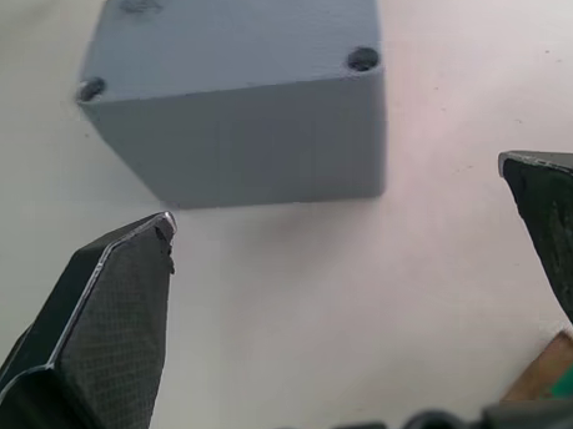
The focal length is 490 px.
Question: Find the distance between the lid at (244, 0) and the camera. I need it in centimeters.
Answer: 12.2 centimeters.

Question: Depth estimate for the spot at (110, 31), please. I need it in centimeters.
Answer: 12.5 centimeters.

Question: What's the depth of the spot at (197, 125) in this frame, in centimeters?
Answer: 12.1 centimeters.

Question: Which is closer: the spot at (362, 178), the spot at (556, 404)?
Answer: The spot at (556, 404).

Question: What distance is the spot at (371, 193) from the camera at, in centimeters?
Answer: 15.1 centimeters.

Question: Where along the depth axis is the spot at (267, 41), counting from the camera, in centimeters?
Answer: 11.3 centimeters.

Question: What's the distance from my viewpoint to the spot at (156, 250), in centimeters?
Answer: 9.8 centimeters.

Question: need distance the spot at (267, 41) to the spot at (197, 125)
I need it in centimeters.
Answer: 2.7 centimeters.

